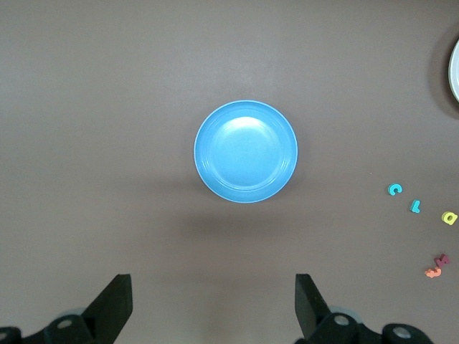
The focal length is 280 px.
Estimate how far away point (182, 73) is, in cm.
52.7
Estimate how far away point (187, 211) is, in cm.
57.8
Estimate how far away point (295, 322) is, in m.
0.627
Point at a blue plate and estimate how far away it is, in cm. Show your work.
Pixel: (246, 147)
Edges: (194, 151), (297, 151)
Span in the image = 297 - 194 = 103 px
Actual span: about 19.6 cm
Distance from the camera = focal length * actual span / span in the image = 280 * 19.6 / 103 = 53.3 cm
